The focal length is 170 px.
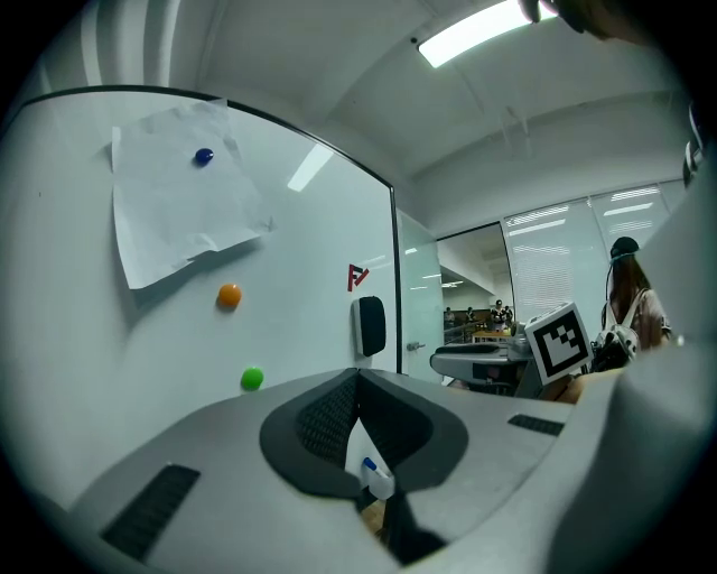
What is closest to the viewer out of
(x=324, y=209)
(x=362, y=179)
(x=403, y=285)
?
(x=324, y=209)

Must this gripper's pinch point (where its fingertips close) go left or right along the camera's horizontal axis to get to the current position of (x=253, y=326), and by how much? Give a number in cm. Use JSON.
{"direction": "left", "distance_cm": 15.8}

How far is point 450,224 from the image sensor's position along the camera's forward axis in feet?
7.08

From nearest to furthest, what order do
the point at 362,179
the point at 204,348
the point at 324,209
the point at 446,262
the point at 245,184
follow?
the point at 204,348 < the point at 245,184 < the point at 324,209 < the point at 362,179 < the point at 446,262

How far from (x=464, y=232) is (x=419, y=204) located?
90.8 cm

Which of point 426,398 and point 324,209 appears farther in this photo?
point 324,209

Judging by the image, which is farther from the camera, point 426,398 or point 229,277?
point 229,277

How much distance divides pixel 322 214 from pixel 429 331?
2.00 metres

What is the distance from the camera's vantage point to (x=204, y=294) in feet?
0.59

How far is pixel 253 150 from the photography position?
22.9cm

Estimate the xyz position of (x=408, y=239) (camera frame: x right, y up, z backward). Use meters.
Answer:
(0.579, 0.554, -1.876)

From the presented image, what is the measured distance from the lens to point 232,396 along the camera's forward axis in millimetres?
181

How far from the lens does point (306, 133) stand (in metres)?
0.30

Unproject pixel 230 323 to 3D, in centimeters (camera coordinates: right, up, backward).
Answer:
(-17.5, -5.0, -19.7)

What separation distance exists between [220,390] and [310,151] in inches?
18.57

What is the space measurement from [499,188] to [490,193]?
0.433ft

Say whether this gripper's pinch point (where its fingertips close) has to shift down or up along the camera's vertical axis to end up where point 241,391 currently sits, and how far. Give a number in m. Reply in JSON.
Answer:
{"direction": "down", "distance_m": 0.096}

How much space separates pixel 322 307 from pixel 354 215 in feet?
0.74

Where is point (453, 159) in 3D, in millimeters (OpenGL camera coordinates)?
(1461, 1966, -2044)

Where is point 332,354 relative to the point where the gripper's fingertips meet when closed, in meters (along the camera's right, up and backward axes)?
(-0.056, -0.071, -0.186)

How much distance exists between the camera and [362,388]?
0.10m

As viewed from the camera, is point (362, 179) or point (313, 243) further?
point (362, 179)

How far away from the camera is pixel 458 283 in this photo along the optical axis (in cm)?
261.9

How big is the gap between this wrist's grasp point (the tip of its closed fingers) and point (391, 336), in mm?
317

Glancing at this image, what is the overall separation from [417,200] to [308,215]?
9.337 feet

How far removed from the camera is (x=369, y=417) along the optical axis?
0.09 meters

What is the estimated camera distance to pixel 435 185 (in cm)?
231.6
